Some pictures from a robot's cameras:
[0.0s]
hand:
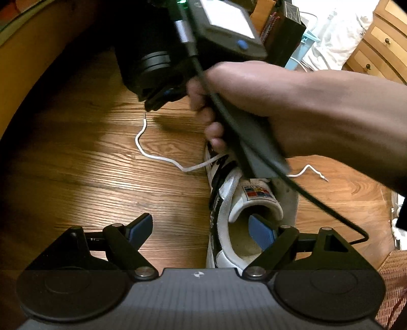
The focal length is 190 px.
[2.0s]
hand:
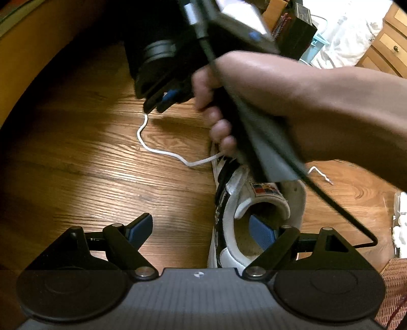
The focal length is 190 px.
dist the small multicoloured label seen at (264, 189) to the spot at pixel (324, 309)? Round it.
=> 15 cm.
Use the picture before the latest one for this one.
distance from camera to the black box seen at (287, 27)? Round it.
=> 28 cm.
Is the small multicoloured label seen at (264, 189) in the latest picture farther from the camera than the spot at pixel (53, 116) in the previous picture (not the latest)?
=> No.
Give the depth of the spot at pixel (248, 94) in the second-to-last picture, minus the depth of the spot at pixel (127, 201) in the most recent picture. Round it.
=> -12 cm.
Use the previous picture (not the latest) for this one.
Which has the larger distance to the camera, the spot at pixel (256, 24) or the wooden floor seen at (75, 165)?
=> The spot at pixel (256, 24).
